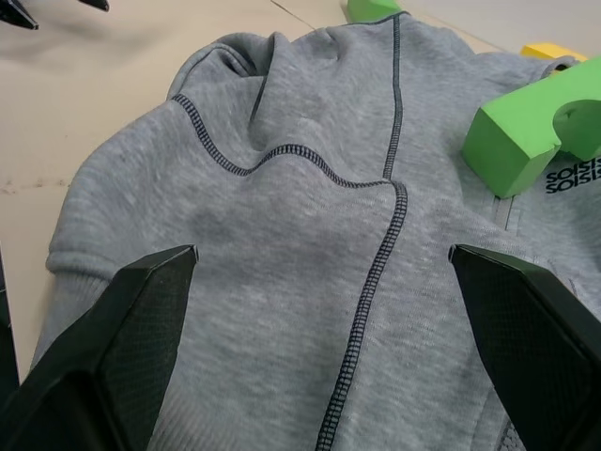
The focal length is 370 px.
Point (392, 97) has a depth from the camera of 10.3 inches.
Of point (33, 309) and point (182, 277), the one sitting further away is point (33, 309).
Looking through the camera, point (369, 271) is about 5.9 inches away.
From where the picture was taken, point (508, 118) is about 8.1 inches away.
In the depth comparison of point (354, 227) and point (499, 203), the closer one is point (354, 227).
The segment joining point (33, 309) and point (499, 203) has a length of 9.5 inches.
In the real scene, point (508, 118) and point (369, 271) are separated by 5.2 inches, point to point.
